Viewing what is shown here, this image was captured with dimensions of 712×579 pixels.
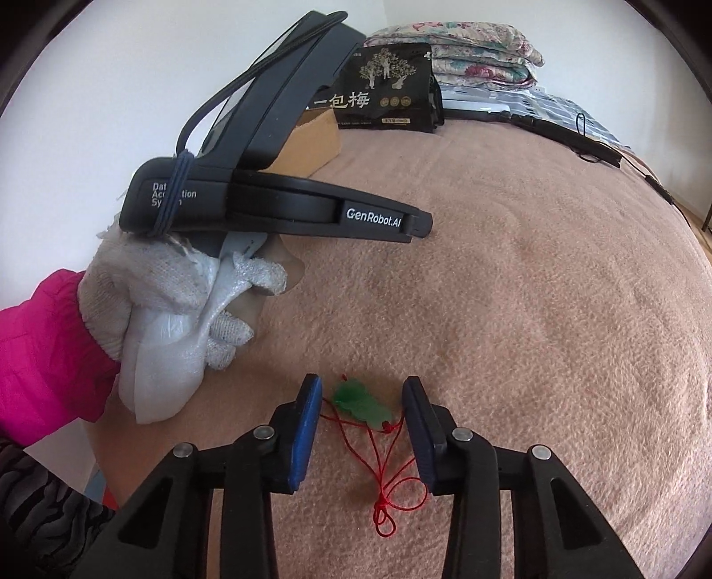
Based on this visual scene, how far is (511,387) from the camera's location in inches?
4.51

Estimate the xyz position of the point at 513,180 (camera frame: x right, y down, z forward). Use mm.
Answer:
(160, -132, 224)

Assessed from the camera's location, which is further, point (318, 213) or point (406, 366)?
point (406, 366)

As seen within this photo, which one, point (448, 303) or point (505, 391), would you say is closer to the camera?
point (505, 391)

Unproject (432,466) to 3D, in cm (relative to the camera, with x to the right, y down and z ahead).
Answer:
(2.2, 4.5, 6.8)

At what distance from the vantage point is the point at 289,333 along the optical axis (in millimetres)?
157

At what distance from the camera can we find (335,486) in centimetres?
10.3

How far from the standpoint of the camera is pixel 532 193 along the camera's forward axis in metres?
0.206

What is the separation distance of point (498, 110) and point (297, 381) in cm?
54.2

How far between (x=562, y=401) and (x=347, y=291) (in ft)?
0.454

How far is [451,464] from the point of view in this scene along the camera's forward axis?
6.7cm

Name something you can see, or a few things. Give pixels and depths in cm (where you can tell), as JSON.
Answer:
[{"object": "red cord", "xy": [386, 485]}, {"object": "green jade pendant", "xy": [362, 403], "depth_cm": 12.4}]

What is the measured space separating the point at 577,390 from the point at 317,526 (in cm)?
14.2

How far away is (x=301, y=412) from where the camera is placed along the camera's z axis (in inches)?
3.52

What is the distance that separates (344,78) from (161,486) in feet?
1.740

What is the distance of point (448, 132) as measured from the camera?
332 millimetres

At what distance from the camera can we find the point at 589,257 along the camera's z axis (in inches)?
5.87
